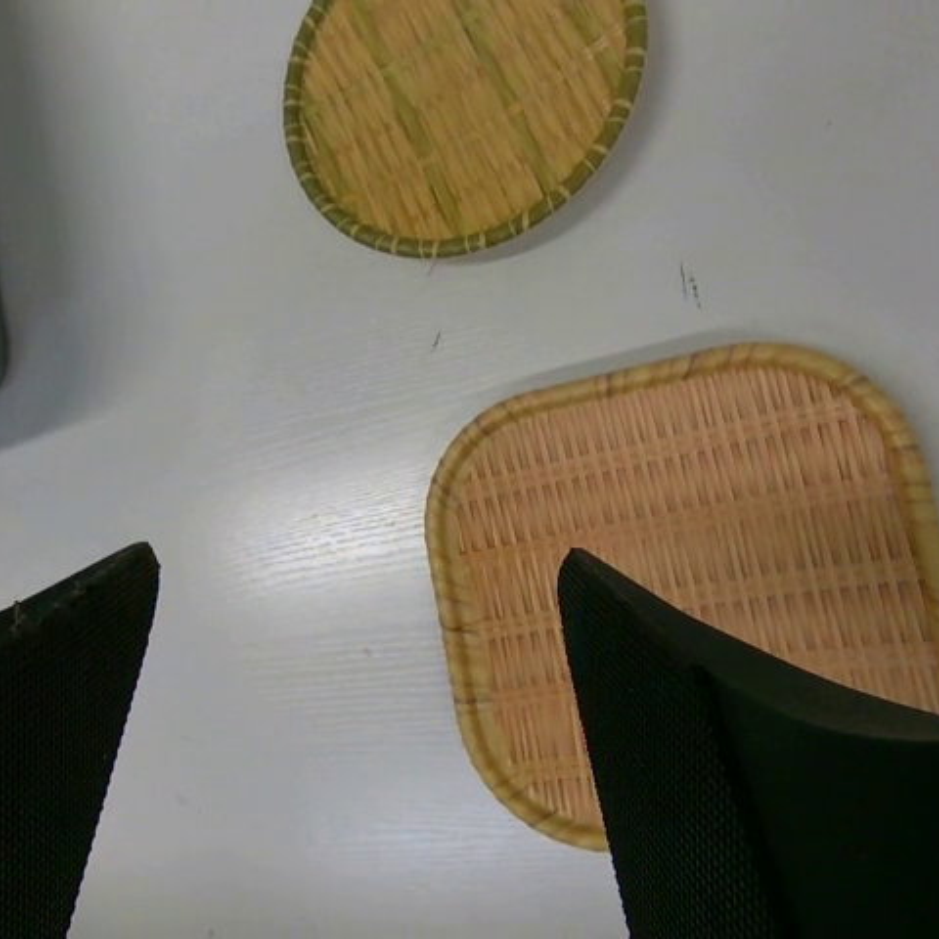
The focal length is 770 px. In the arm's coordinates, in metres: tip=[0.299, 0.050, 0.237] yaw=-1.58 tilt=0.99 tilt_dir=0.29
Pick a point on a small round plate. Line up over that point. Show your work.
Small round plate: at (466, 118)
Going straight down, the gripper lands at: (570, 529)
Gap right in the image ≈ -0.047 m
Gap up in the image ≈ 0.197 m
Image right, in the arm's axes = (cos(yaw), sin(yaw)) = (cos(-1.58), sin(-1.58)) = (-0.009, -1.000)
Image up, in the arm's axes = (-sin(yaw), cos(yaw)) = (1.000, -0.009)
Move = gap right × image right + gap up × image up = -0.047 × (-0.009, -1.000) + 0.197 × (1.000, -0.009) = (0.197, 0.045) m
Target = tip + move = (0.299, 0.050) + (0.197, 0.045) = (0.496, 0.095) m
Distance to move = √(0.197² + 0.045²) = 0.202 m
Lined up already (within 0.02 m)? 0.202 ≥ 0.02, so no
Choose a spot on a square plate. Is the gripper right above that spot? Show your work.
Square plate: at (701, 568)
Going straight down, the gripper lands at: (570, 529)
Gap right in the image ≈ 0.054 m
Gap up in the image ≈ -0.015 m
Image right, in the arm's axes = (cos(yaw), sin(yaw)) = (cos(-1.58), sin(-1.58)) = (-0.009, -1.000)
Image up, in the arm's axes = (-sin(yaw), cos(yaw)) = (1.000, -0.009)
Move = gap right × image right + gap up × image up = 0.054 × (-0.009, -1.000) + (-0.015) × (1.000, -0.009) = (-0.015, -0.054) m
Target = tip + move = (0.299, 0.050) + (-0.015, -0.054) = (0.284, -0.004) m
Distance to move = √((-0.015)² + (-0.054)²) = 0.056 m
Lined up (within 0.02 m)? 0.056 ≥ 0.02, so no
